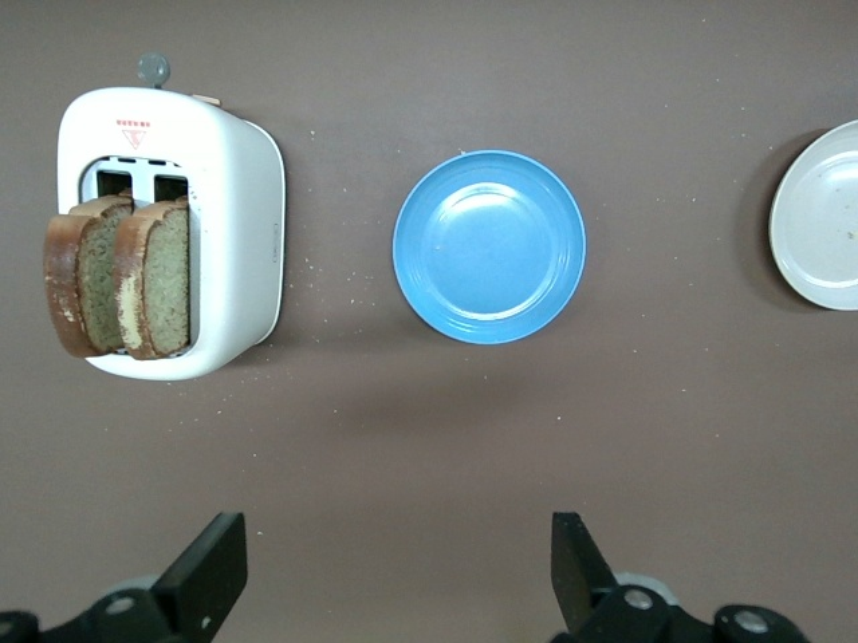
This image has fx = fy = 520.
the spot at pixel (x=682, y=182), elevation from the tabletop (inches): 0.0
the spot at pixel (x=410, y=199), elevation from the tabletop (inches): 1.0
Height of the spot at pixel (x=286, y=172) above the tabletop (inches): 0.0
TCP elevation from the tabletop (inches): 16.2
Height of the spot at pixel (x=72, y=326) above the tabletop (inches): 8.9
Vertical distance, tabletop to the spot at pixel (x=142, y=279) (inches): 9.1
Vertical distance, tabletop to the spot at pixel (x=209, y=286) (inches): 6.4
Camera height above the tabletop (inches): 22.1
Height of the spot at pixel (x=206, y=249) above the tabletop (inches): 6.4
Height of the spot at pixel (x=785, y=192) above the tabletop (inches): 0.6
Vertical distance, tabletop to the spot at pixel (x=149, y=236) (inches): 8.6
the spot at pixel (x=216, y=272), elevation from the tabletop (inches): 6.3
